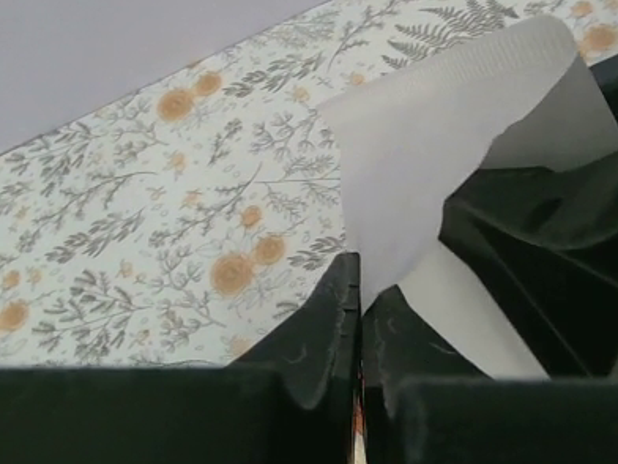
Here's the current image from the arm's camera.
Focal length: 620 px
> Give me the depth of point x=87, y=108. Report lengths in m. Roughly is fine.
0.67 meters
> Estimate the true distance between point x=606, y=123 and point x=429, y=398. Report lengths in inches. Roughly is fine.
5 inches
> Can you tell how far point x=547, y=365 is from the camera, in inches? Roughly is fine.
6 inches
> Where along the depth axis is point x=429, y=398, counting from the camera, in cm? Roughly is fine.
4 centimeters
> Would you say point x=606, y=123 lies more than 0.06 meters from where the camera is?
yes
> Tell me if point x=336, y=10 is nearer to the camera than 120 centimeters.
yes
